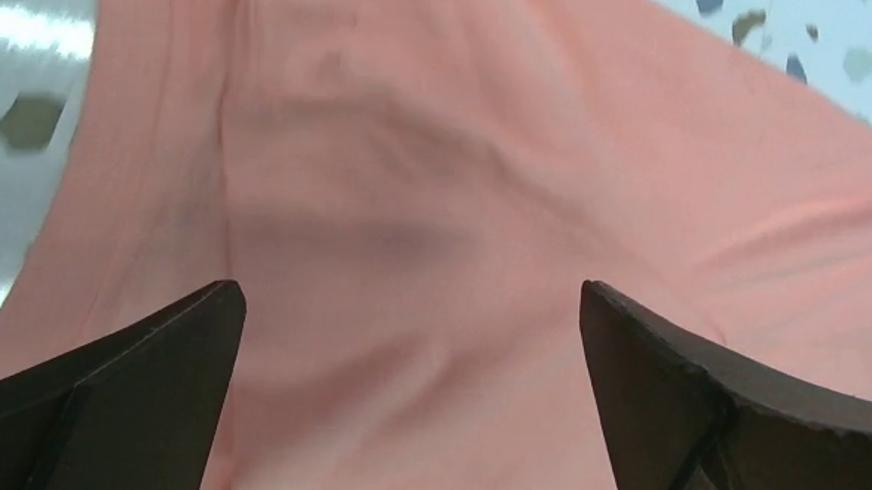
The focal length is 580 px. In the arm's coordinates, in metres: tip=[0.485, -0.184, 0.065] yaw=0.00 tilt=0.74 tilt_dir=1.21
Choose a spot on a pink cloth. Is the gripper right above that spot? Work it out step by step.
Pink cloth: pixel (373, 109)
Spot straight below the gripper: (366, 245)
Error right in the picture ≈ 0.003 m
Error up in the picture ≈ 0.045 m
Picture right, in the arm's axes = (cos(yaw), sin(yaw)) = (cos(0.00), sin(0.00)) = (1.000, 0.000)
Picture up, in the arm's axes = (-sin(yaw), cos(yaw)) = (0.000, 1.000)
Move = error right · picture right + error up · picture up = 0.003 · (1.000, 0.000) + 0.045 · (0.000, 1.000) = (0.003, 0.045) m
New position = tip + move = (0.485, -0.184) + (0.003, 0.045) = (0.488, -0.139) m
Length of the move = √(0.003² + 0.045²) = 0.045 m
Lined up (within 0.02 m)? 0.045 ≥ 0.02, so no
